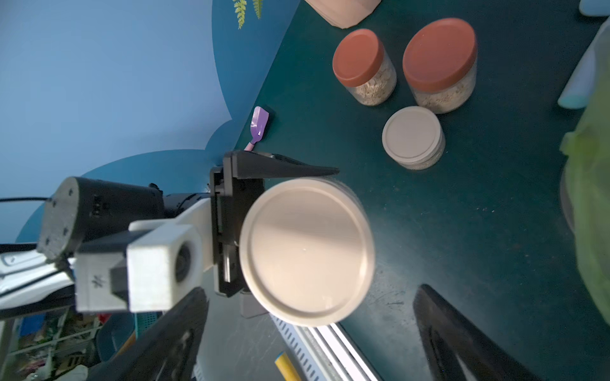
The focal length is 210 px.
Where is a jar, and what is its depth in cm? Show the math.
Position in the image: (363, 68)
Edges: (343, 39), (387, 97)
Apparent size = sqrt((387 - 343)**2 + (97 - 39)**2) = 73 px
Real size ~ 12.4 cm
Depth = focal length * real size / apparent size = 210 * 12.4 / 73 = 35.7 cm
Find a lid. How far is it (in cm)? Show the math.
Position in the image: (439, 57)
Edges: (424, 27), (456, 82)
Apparent size = sqrt((456 - 424)**2 + (82 - 27)**2) = 64 px
Real size ~ 8.1 cm
Depth = focal length * real size / apparent size = 210 * 8.1 / 64 = 26.6 cm
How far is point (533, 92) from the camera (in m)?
0.29
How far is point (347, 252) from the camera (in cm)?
11.6
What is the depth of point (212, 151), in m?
0.72
